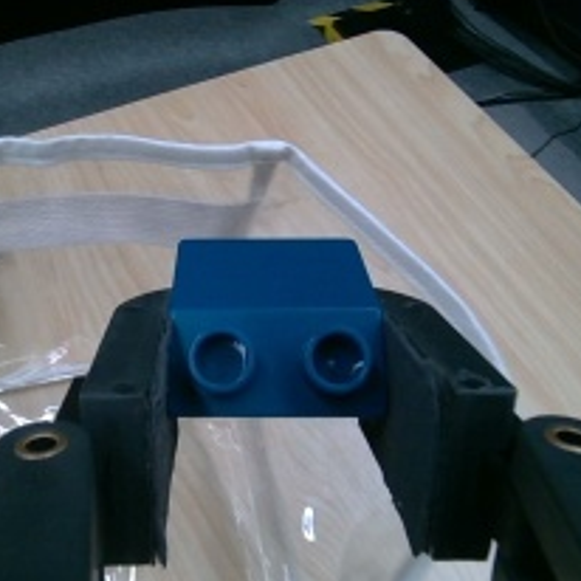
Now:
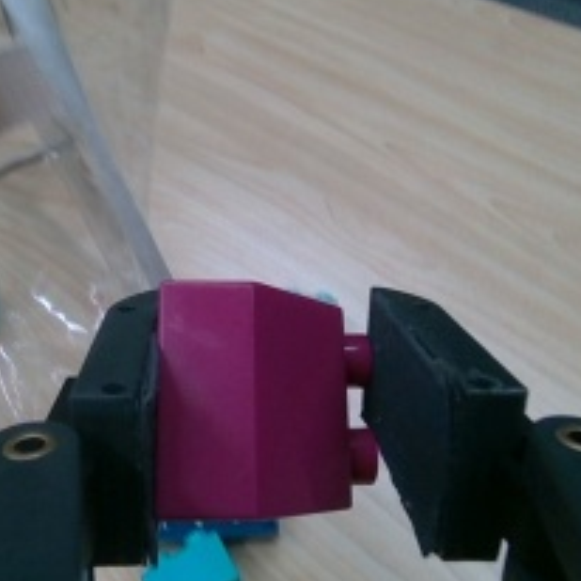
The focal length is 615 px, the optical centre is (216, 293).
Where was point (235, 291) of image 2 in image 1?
moved
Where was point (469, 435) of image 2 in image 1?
on the gripper
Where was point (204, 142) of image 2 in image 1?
hidden
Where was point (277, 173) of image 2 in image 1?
hidden
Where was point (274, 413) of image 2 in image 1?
moved
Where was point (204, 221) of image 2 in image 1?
[348, 507]
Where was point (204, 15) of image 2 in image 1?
[397, 217]
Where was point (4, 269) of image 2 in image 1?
hidden
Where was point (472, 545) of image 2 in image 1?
on the gripper
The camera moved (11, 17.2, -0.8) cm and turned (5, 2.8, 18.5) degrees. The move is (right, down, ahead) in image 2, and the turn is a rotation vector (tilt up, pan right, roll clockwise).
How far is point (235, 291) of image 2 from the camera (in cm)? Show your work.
Match in image 1: it moved, so can't triangulate
Depth by eye ≈ 8.3 cm
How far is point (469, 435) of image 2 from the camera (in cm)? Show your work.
Match in image 1: it moves with the camera, so can't triangulate
Depth by eye ≈ 7.0 cm
